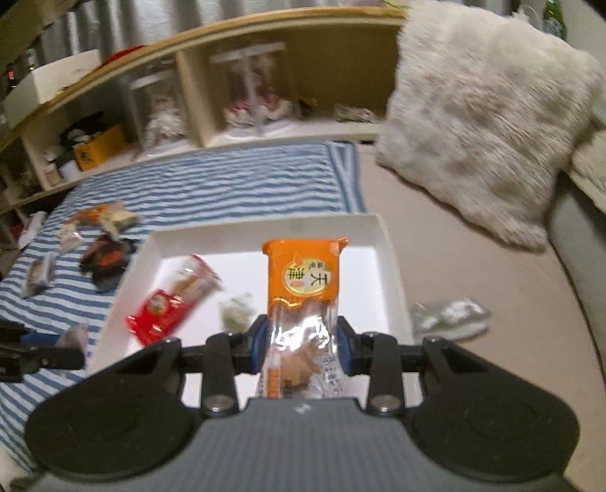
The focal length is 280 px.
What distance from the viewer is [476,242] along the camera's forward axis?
0.381 m

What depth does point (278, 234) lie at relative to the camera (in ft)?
1.227

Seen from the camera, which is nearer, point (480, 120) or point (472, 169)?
point (480, 120)

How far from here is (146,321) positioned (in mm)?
298

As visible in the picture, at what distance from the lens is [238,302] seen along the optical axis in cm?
31.1

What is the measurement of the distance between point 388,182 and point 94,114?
100.4 centimetres

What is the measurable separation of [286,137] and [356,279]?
41.4 cm

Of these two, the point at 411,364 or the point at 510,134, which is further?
the point at 510,134

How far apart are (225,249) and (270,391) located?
1.012 ft

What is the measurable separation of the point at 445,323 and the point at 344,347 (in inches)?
9.51

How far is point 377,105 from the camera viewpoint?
755mm

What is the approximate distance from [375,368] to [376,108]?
82.9cm

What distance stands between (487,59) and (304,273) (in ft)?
1.368

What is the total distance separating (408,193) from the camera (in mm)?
473

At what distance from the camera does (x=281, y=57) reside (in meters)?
0.551

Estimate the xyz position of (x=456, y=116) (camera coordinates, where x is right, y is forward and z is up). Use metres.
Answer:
(0.229, 0.337, 0.210)

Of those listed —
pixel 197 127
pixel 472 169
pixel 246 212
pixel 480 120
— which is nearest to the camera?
pixel 480 120

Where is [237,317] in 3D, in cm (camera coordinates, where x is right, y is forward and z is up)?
(-7.1, 29.5, -6.6)

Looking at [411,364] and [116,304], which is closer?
[411,364]

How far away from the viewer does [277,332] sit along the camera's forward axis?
12.4 centimetres

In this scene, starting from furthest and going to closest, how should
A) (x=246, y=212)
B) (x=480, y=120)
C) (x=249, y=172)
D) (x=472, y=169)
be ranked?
1. (x=249, y=172)
2. (x=246, y=212)
3. (x=472, y=169)
4. (x=480, y=120)

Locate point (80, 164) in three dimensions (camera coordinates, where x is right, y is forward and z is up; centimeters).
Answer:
(-77.3, 71.0, 32.1)

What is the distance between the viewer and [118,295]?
0.301 m
